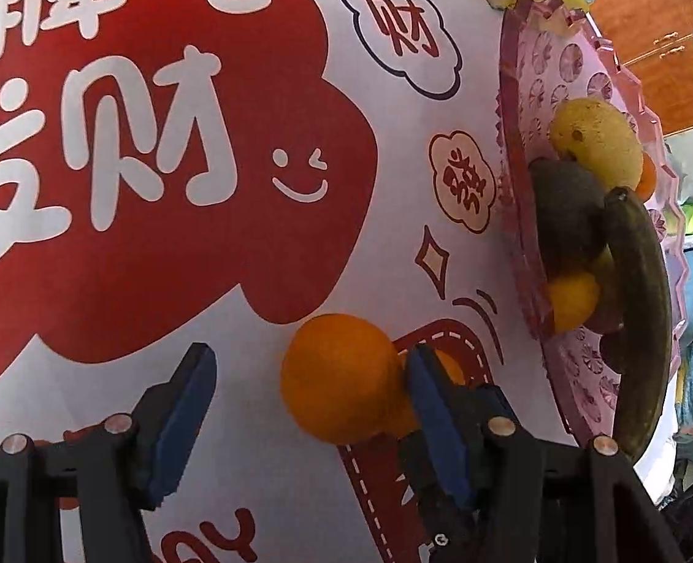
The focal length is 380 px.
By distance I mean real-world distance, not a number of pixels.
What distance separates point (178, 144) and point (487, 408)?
138 mm

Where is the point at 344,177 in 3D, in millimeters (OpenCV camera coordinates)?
(0, -45, 160)

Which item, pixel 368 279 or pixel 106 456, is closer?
pixel 106 456

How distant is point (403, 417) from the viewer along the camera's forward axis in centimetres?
12.3

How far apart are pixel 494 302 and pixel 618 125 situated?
133 mm

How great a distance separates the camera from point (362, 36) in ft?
0.556

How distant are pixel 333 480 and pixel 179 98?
176 millimetres

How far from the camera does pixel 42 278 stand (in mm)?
104

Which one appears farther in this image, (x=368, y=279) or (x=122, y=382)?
(x=368, y=279)

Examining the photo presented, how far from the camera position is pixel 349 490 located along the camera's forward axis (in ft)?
0.509

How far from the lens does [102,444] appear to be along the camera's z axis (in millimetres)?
64

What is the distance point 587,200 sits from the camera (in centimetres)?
14.8

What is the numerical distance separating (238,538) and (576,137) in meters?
0.269

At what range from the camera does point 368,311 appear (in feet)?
0.533

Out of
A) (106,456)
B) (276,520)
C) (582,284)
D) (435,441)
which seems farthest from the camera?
(582,284)

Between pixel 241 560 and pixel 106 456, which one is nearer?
pixel 106 456

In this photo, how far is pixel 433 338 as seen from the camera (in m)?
0.178

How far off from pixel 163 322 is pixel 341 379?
67 mm

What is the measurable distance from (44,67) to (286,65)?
0.112 metres

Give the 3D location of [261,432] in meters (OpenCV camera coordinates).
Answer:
(-0.032, 0.061, 0.139)

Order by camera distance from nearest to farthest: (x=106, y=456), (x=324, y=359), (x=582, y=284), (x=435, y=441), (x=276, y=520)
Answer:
(x=106, y=456), (x=435, y=441), (x=324, y=359), (x=276, y=520), (x=582, y=284)

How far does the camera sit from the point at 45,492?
0.177ft

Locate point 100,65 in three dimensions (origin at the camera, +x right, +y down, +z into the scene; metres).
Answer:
(-0.100, -0.089, 0.113)
